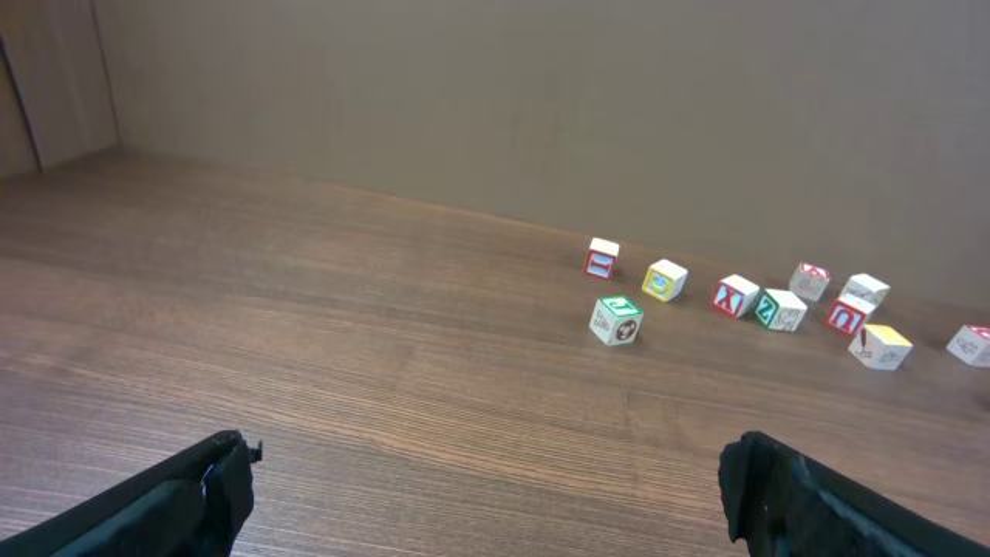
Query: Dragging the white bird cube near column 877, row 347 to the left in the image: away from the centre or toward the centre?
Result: toward the centre
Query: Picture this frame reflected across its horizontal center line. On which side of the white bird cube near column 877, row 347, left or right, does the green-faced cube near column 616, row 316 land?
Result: left
